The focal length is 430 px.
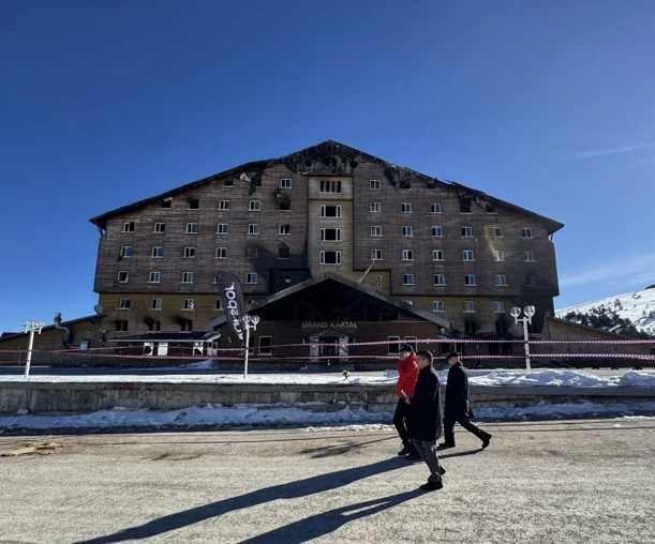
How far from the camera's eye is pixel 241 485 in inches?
221

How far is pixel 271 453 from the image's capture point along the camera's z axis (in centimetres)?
745

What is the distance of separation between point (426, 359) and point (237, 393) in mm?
7381

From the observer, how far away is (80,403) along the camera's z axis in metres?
12.2

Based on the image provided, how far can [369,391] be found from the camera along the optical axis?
11211 mm

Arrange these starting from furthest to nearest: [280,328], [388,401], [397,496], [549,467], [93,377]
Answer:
[280,328] → [93,377] → [388,401] → [549,467] → [397,496]

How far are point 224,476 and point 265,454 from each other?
1399mm

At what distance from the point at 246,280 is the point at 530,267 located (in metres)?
28.2

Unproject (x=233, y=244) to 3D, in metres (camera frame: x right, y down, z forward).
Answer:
(-9.28, -2.69, 42.28)

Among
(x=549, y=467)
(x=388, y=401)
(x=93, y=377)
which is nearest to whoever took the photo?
(x=549, y=467)

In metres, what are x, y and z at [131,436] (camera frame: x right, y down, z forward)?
(-4.34, 3.64, 9.51)

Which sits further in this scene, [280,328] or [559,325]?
[559,325]

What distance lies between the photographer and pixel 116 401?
12102 mm

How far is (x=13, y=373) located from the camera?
78.8ft

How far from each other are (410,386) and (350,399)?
176 inches

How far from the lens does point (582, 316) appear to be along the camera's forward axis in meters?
74.9

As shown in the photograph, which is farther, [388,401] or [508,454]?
[388,401]

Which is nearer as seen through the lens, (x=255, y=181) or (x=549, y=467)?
(x=549, y=467)

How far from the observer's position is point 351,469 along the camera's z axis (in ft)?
20.4

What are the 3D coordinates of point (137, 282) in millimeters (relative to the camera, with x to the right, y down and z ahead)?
(-18150, 974, 41125)

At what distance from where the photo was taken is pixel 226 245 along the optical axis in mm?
42281

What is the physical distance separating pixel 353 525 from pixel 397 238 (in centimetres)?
3994

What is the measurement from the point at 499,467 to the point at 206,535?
4093 mm
